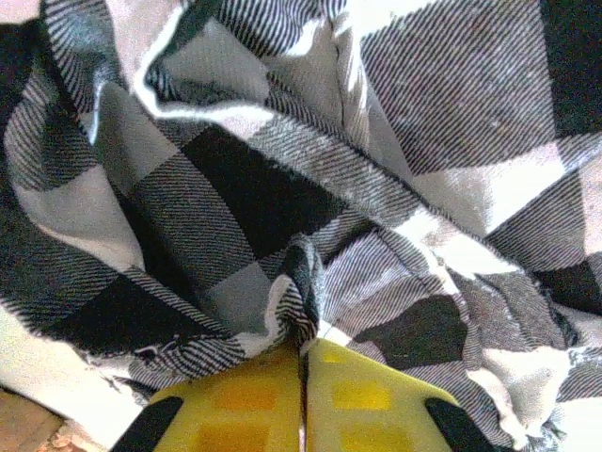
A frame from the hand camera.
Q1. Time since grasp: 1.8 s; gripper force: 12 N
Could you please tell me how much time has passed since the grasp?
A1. It has been 1.8 s since the grasp.

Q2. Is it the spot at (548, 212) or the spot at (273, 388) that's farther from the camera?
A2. The spot at (548, 212)

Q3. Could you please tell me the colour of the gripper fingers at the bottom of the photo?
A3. The gripper fingers are mainly yellow, with some orange patches and black edges.

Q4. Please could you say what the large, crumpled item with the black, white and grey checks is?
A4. A piece of checked cloth, possibly a shirt

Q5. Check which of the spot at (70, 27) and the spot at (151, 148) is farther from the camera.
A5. The spot at (151, 148)

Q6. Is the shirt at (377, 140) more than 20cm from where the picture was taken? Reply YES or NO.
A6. NO

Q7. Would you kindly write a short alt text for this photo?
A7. A robot gripper pinches a fold of crumpled checked fabric in a close-up view.

